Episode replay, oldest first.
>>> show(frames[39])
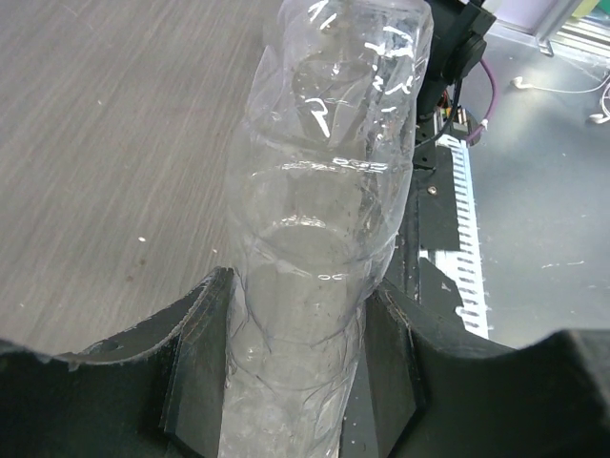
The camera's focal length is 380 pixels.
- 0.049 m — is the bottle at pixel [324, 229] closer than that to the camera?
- No
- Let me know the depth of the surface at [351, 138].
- Roughly 0.112 m from the viewpoint.
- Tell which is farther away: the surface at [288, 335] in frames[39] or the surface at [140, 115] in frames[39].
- Looks like the surface at [140, 115] in frames[39].
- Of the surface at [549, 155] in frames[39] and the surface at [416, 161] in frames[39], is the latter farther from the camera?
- No
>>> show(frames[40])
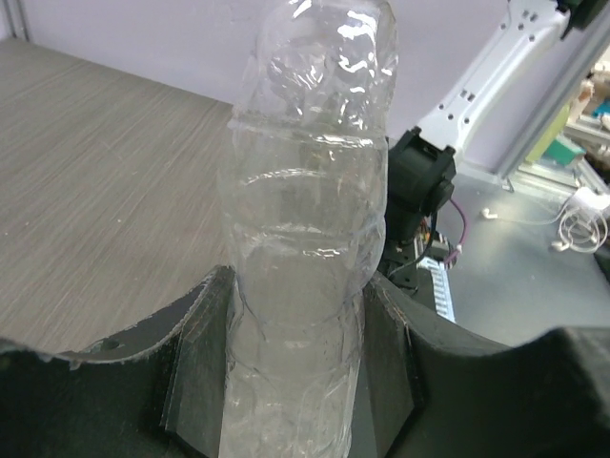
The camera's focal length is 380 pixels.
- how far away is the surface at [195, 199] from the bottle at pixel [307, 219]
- Looks like 0.409 m.
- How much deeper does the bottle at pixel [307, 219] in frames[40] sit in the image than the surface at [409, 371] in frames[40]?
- The bottle at pixel [307, 219] in frames[40] is 0.036 m farther back.
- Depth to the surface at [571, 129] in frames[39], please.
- Roughly 0.528 m.
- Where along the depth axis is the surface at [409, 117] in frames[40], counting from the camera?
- The camera is 0.733 m from the surface at [409, 117] in frames[40].
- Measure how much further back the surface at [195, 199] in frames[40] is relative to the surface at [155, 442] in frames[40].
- The surface at [195, 199] in frames[40] is 0.425 m farther back.
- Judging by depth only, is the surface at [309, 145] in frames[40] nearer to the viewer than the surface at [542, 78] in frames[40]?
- Yes
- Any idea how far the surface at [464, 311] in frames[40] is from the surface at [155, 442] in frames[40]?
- They're about 0.457 m apart.
